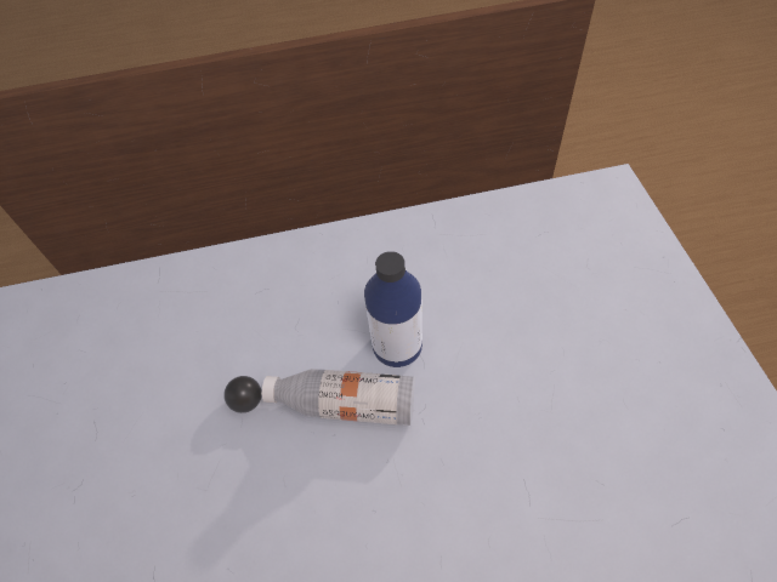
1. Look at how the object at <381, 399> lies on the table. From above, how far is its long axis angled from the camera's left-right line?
about 7 deg
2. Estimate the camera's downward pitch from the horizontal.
about 55 deg
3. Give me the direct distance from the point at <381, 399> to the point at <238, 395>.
about 16.3 centimetres
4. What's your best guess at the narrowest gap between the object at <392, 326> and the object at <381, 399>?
about 2.6 centimetres
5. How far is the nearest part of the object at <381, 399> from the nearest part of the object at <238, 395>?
about 0.6 centimetres
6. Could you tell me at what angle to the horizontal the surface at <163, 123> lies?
about 90 deg
